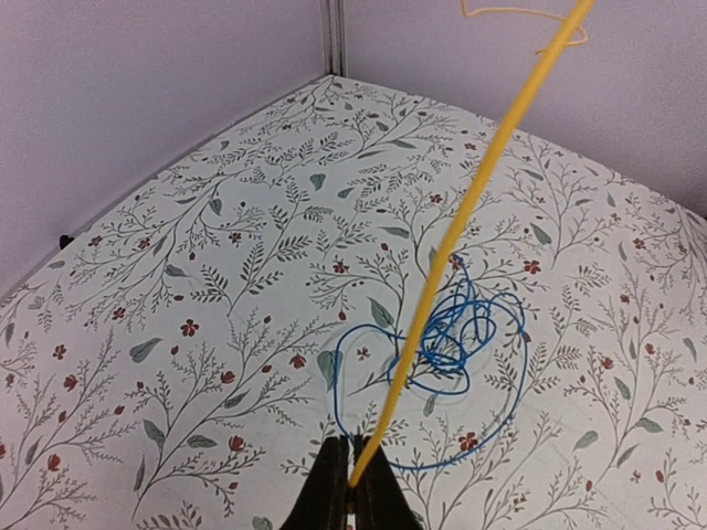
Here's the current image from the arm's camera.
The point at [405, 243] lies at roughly 13.9 in from the camera.
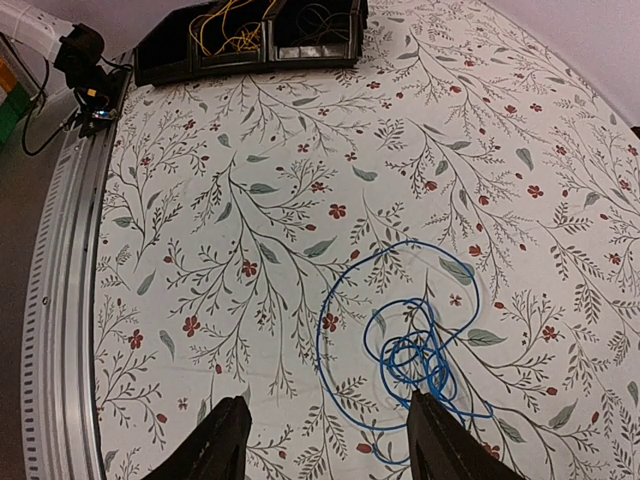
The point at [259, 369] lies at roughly 10.0 in from the camera.
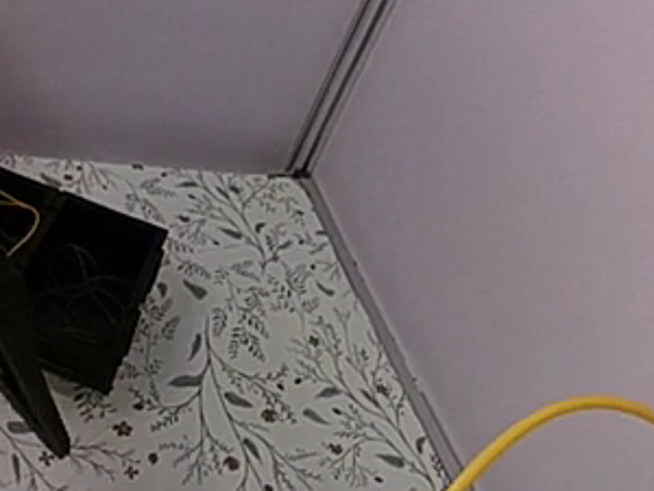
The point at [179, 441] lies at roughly 26.0 in from the camera.
